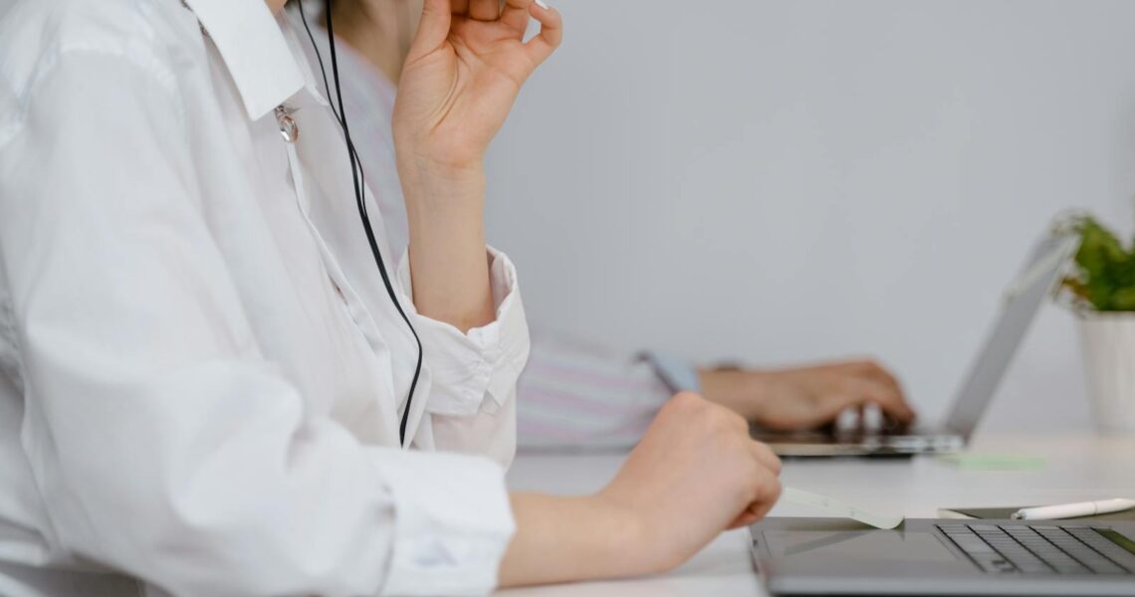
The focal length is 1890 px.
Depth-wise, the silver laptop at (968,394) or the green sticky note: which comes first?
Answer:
Pretty sure it's the green sticky note.
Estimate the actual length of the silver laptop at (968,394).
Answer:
1.1 feet.
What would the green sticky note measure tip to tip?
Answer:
Best guess, 0.3 feet.
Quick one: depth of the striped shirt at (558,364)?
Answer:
I'd estimate 5.7 feet.
